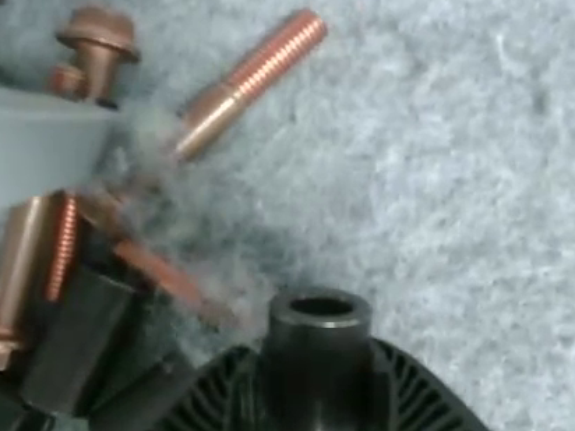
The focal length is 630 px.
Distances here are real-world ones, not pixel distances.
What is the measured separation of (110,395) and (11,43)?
98 mm

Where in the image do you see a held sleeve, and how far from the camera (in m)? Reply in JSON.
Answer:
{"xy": [320, 324], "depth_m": 0.111}

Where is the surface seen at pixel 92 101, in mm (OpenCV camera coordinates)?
(-48, -28, 164)

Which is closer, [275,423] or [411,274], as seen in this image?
[275,423]

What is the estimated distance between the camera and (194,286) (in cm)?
15.8

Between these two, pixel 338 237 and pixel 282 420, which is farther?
pixel 338 237

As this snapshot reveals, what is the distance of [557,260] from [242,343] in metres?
0.079

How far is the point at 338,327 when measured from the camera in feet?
0.365

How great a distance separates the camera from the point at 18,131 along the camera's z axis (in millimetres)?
123

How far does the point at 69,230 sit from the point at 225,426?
0.269 feet

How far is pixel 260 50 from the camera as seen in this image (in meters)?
0.160

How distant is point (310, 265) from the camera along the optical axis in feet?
0.510

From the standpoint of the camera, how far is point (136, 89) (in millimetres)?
172

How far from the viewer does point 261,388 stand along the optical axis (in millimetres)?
118

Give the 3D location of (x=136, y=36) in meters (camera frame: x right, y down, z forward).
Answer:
(-0.040, -0.047, 0.174)

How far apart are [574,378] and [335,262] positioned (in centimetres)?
6.2

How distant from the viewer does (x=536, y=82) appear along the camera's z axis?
15.2 centimetres

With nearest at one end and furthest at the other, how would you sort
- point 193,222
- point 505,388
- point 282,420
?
point 282,420
point 505,388
point 193,222
